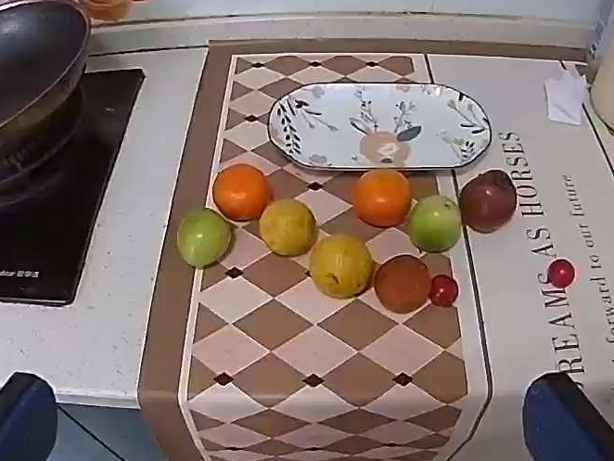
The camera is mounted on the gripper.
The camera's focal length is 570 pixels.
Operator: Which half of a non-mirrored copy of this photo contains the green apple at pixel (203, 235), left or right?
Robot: left
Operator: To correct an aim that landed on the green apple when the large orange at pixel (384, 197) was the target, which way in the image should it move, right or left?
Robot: right
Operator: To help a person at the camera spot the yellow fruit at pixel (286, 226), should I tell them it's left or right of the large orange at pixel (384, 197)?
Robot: left
